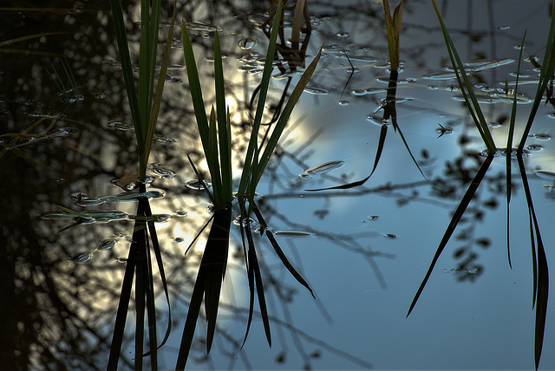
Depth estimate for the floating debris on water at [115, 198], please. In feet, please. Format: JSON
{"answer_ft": 4.4}
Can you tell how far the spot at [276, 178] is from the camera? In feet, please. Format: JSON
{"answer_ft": 4.7}
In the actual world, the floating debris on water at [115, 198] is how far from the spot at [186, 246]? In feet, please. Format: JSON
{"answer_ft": 0.5}
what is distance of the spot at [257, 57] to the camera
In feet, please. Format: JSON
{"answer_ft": 6.1}
